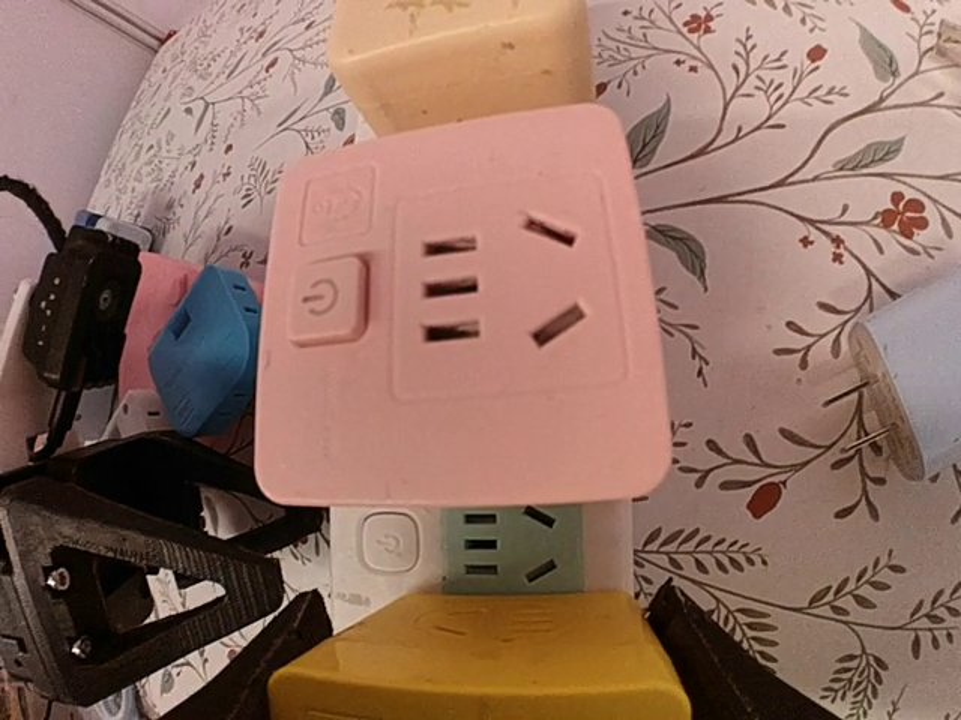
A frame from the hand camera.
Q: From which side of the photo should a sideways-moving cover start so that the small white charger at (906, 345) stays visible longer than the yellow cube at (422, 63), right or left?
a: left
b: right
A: a: left
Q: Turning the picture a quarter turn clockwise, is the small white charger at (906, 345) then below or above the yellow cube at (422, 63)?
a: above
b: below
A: b: below
